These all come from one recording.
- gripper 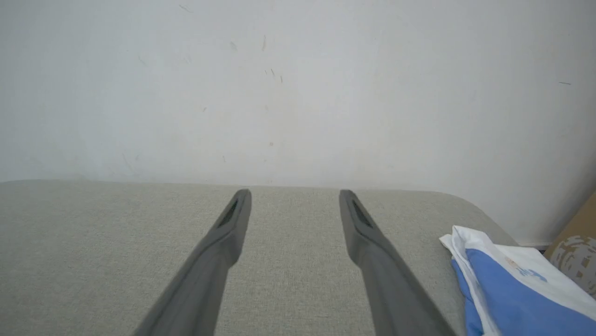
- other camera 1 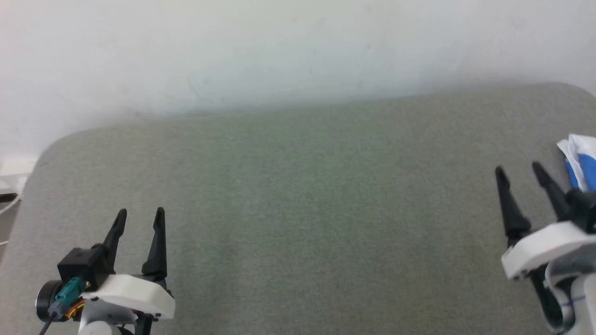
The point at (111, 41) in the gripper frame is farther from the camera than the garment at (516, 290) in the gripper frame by two hundred thirty-three millimetres.
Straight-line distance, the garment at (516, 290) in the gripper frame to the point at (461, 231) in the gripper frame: eighty-eight millimetres.
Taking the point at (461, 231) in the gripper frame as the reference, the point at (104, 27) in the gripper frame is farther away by one hundred forty millimetres.
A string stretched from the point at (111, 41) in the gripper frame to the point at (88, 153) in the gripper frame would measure three hundred seventeen millimetres.
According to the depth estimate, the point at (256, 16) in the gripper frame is four hundred twenty-six millimetres from the camera.
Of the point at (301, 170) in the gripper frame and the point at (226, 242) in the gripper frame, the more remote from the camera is the point at (301, 170) in the gripper frame.
